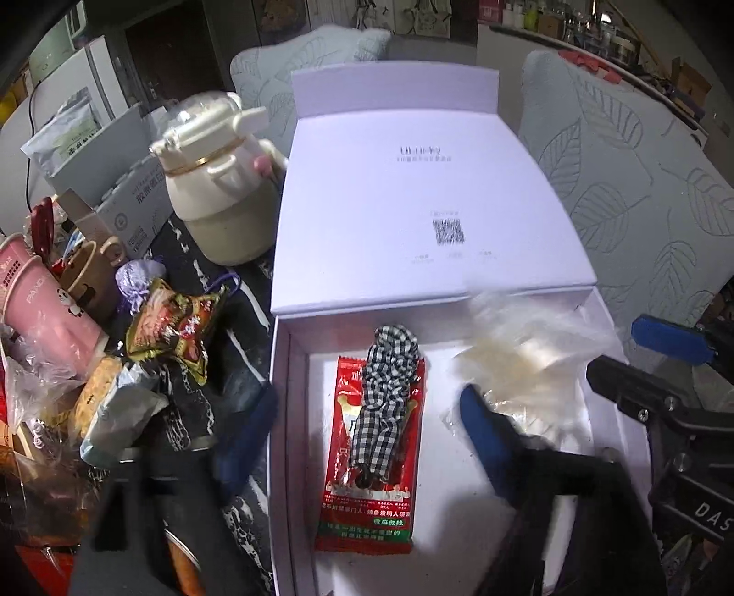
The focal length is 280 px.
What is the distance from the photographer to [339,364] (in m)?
0.191

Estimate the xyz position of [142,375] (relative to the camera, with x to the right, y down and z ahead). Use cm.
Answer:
(-18.2, 5.3, 17.3)

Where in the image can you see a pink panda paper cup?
[50,317]

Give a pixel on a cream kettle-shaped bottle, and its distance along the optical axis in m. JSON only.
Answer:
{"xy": [216, 183], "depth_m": 0.174}

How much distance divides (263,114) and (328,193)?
0.103 m

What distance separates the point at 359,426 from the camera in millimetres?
146

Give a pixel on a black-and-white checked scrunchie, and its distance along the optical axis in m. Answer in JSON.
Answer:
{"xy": [385, 394], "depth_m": 0.155}

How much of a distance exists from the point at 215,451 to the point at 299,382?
0.361 feet

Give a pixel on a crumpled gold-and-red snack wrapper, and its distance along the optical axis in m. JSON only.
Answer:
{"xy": [178, 330], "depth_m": 0.184}

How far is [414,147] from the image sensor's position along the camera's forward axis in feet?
0.674

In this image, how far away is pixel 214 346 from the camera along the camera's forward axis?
8.52 inches

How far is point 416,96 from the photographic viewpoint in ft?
0.741

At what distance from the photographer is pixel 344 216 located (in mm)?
179

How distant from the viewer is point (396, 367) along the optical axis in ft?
0.522

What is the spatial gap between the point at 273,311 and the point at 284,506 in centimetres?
11.0

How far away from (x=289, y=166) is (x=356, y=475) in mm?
231

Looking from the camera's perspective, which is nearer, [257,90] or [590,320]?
[590,320]

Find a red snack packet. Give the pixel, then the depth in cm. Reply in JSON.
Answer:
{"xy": [367, 517], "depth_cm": 13.2}

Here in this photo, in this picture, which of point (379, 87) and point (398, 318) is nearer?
point (398, 318)

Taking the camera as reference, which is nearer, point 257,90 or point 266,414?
point 266,414

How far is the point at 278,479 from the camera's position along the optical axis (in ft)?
0.388

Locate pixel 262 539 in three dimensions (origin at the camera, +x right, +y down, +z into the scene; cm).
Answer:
(-7.0, 15.6, 13.4)
